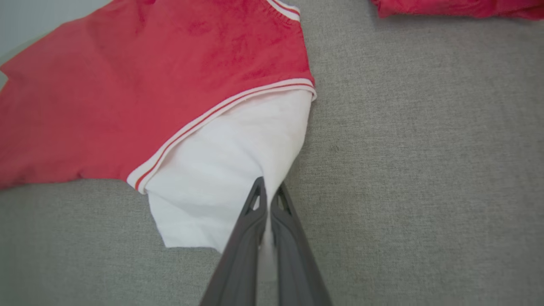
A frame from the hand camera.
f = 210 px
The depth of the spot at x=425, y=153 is 143 mm.
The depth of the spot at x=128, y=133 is 189 mm.
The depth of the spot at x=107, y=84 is 209 mm.
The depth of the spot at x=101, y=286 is 181 mm.
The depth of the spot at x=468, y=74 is 150 mm.
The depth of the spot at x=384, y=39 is 171 mm.
